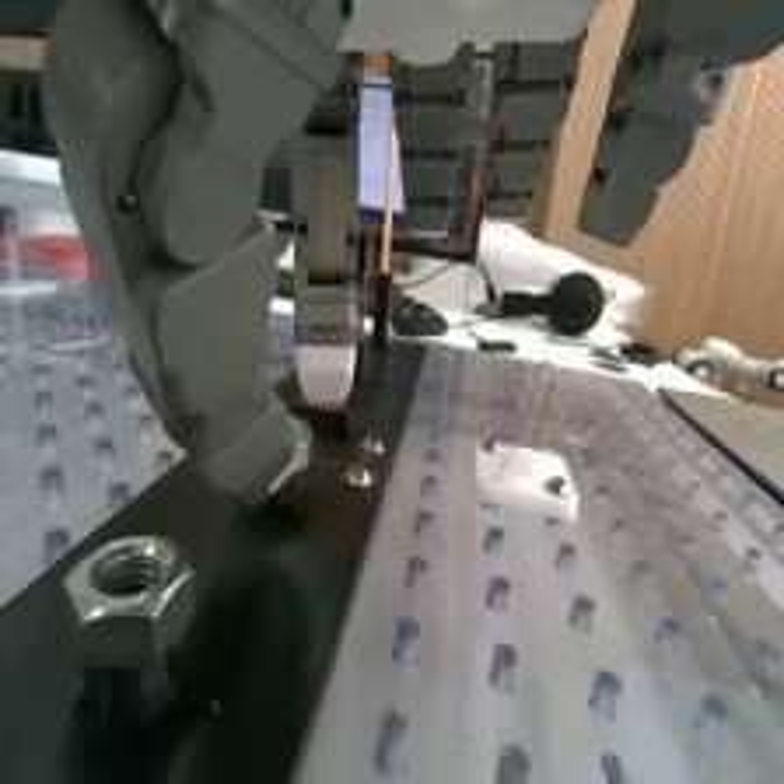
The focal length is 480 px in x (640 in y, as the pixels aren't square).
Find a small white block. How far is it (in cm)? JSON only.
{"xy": [526, 481], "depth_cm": 18.4}
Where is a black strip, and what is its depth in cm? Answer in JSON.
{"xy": [264, 684], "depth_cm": 9.3}
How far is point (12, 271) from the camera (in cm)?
35.7
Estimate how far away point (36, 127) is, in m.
1.047
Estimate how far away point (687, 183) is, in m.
2.256
